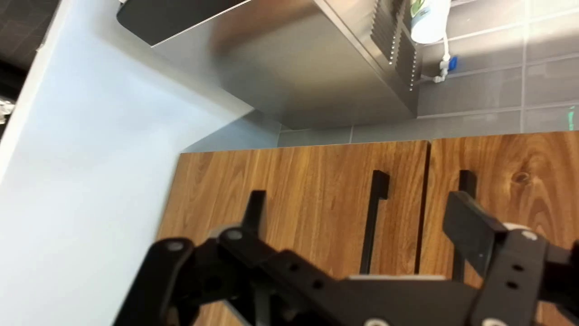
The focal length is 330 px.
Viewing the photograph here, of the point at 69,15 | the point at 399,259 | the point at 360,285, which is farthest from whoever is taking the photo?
the point at 69,15

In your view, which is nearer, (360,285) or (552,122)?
(360,285)

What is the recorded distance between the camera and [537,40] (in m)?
0.707

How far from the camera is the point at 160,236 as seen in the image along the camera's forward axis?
2.513 ft

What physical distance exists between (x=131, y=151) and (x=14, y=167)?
207 mm

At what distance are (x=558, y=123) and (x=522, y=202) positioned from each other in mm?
405

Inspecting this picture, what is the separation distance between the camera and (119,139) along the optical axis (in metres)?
0.733

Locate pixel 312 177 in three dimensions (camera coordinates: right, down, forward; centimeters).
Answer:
(3.4, 2.1, 53.3)

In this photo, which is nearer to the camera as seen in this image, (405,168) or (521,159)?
(521,159)

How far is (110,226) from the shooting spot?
72.0 cm

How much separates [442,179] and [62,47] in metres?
0.722

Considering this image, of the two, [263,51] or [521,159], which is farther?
[263,51]

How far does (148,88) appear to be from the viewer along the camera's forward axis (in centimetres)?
77.6

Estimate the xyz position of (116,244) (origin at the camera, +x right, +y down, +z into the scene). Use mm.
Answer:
(-384, 175, 730)

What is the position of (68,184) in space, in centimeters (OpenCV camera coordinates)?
(-44.5, 3.9, 66.4)

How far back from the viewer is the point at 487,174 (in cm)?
37.6

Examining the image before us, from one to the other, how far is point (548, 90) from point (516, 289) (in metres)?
0.759

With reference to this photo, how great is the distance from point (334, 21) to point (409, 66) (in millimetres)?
289

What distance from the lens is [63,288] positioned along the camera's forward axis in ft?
2.163

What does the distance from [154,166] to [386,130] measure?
0.583 metres

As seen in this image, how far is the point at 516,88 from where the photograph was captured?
700 millimetres

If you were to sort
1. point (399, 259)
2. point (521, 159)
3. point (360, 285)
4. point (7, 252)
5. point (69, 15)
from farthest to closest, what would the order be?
1. point (69, 15)
2. point (7, 252)
3. point (399, 259)
4. point (521, 159)
5. point (360, 285)

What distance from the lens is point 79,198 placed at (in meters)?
0.679
